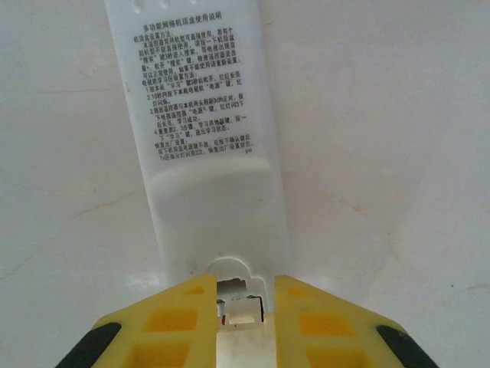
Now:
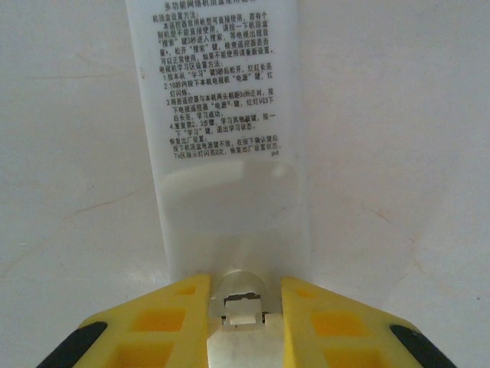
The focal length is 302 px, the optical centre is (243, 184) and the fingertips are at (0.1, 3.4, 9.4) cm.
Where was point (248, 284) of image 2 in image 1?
[234, 270]
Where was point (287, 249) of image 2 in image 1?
[267, 241]
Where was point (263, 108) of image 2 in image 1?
[235, 111]
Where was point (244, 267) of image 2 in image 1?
[229, 255]
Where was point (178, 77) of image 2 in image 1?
[159, 88]
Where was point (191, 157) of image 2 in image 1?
[175, 158]
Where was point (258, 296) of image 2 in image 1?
[243, 281]
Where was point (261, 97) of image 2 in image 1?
[232, 102]
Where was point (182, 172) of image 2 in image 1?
[168, 173]
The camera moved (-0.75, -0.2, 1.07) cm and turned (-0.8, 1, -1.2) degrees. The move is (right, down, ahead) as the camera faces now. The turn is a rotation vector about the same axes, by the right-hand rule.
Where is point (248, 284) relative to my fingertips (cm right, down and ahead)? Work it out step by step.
Same point in image 1: (234, 270)
Lens distortion: small
Corrected for the turn = (234, 270) rotated by (0.8, -1, 1.2) degrees = (227, 265)
Disparity in x = 227 - 248 = -21 px
Pixels from centre = 227 - 243 = -16 px
Depth = (focal length × move right - pixels from centre × move ahead) / disparity = (302 × (-0.75) - (-16) × 1.07) / (-21) = (-226.5 - (-17.12)) / (-21) = -209.38 / (-21) = 10.0 cm
Right of the camera = (x - centre x) × depth / focal length = (248 - 243) × 10.0 / 302 = 0.2 cm
Down from the camera = (y - centre y) × depth / focal length = (284 - 184) × 10.0 / 302 = 3.3 cm
Offset = (right, down, depth) - fingertips = (0.2, 3.3, 10.0) - (0.1, 3.4, 9.4) = (0.1, -0.1, 0.6) cm
Between the fingers? maybe
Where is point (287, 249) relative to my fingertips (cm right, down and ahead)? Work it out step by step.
Same point in image 1: (267, 241)
Lens distortion: small
Corrected for the turn = (267, 241) rotated by (0.8, -1, 1.2) degrees = (260, 237)
Disparity in x = 260 - 287 = -27 px
Pixels from centre = 260 - 243 = 17 px
Depth = (focal length × move right - pixels from centre × move ahead) / disparity = (302 × (-0.75) - 17 × 1.07) / (-27) = (-226.5 - 18.19) / (-27) = -244.69 / (-27) = 9.1 cm
Right of the camera = (x - centre x) × depth / focal length = (287 - 243) × 9.1 / 302 = 1.3 cm
Down from the camera = (y - centre y) × depth / focal length = (249 - 184) × 9.1 / 302 = 2.0 cm
Offset = (right, down, depth) - fingertips = (1.3, 2.0, 9.1) - (0.1, 3.4, 9.4) = (1.2, -1.4, -0.3) cm
Between the fingers? maybe
